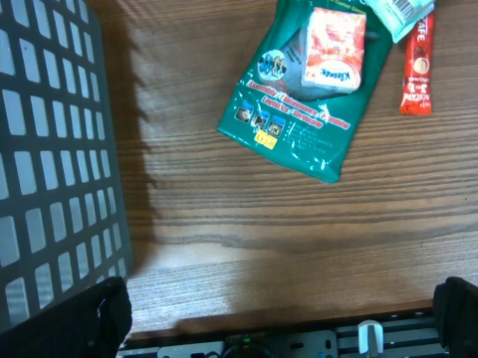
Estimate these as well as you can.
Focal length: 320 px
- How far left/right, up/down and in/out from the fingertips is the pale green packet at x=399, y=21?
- right 11.0 centimetres, up 7.4 centimetres, forward 27.8 centimetres
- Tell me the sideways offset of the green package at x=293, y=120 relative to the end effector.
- right 0.7 centimetres
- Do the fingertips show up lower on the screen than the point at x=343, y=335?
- no
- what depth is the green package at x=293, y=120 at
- about 33.3 centimetres
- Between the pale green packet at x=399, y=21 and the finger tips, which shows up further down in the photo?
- the finger tips
